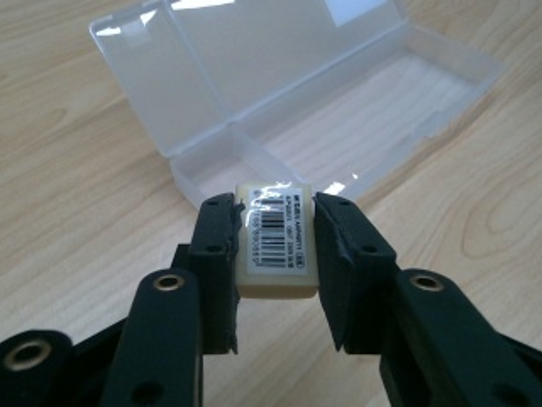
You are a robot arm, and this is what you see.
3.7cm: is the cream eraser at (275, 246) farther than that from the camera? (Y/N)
Y.
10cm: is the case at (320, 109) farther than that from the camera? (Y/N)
Y.
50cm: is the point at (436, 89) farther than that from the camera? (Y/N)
N.
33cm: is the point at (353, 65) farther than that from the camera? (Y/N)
N.
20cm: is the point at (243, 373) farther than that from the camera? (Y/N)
N.
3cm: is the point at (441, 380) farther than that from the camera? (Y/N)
Y.
